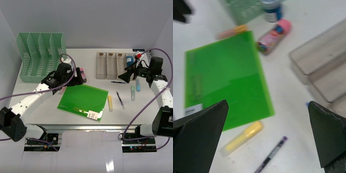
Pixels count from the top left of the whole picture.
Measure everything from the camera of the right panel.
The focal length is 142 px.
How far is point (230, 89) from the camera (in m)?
0.411
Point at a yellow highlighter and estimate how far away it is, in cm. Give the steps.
Location: (241, 138)
Opposite edges: (221, 154), (261, 123)
Size in the image = sqrt((261 - 221)^2 + (154 - 123)^2) = 51 px
Physical size: about 12.7 cm
Distance = focal length * physical size / size in the image = 142 * 12.7 / 51 = 35.4 cm
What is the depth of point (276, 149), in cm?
32.6
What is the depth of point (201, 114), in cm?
10.1
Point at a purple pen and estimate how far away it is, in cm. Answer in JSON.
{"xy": [272, 153], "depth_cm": 32.5}
